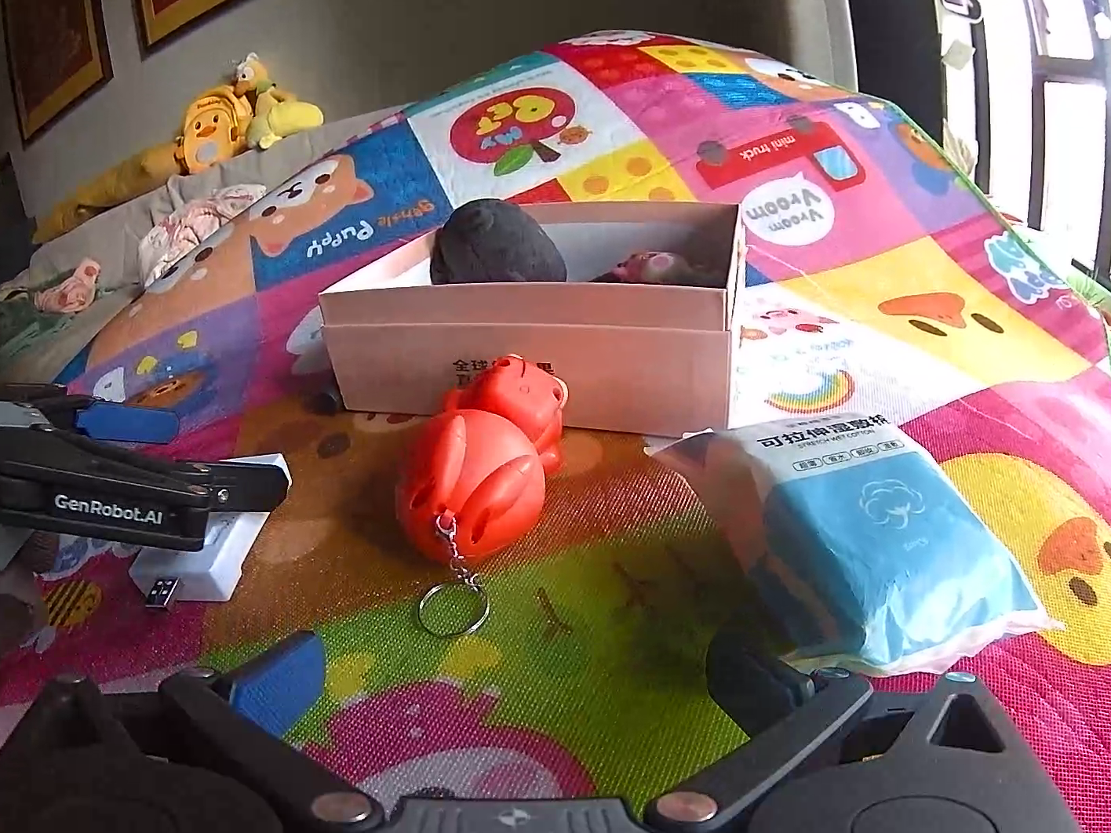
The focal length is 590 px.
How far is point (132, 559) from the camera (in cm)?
23.6
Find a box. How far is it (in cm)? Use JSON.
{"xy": [643, 358], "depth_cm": 22.9}
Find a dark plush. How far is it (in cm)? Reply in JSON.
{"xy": [490, 241], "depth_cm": 32.4}
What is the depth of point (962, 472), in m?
0.196
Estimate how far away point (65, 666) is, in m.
0.185
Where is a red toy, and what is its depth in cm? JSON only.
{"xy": [477, 464], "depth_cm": 18.0}
